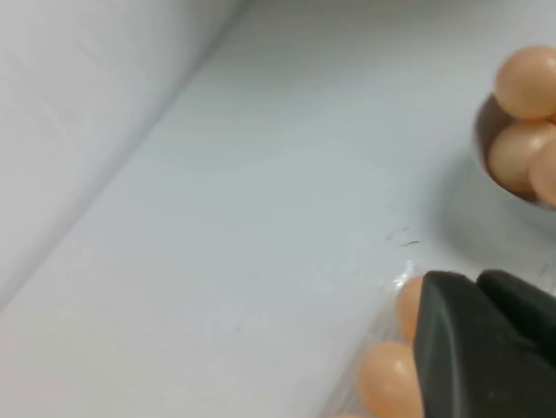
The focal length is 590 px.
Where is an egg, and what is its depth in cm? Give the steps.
Location: (524, 91)
Edges: (524, 49), (524, 119)
Span in the image = 119 - 49 = 70 px
Actual span ≈ 4.4 cm
Depth = focal length × actual span / span in the image = 590 × 4.4 / 70 = 37.1 cm
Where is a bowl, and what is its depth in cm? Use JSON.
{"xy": [492, 119], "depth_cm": 40.1}
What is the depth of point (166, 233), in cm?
56.4
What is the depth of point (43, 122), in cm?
56.6
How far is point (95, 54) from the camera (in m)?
0.588
